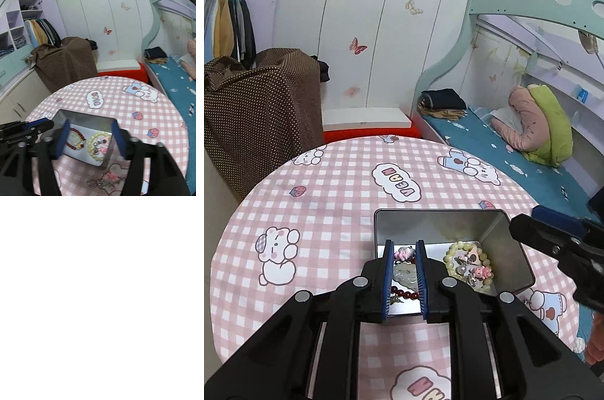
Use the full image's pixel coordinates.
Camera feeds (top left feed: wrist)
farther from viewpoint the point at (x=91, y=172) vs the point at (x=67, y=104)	the point at (x=67, y=104)
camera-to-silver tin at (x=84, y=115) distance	0.195 metres
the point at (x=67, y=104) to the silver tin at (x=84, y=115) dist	0.158 metres
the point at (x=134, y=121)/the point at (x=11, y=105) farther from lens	the point at (x=11, y=105)
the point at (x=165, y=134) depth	0.173 metres
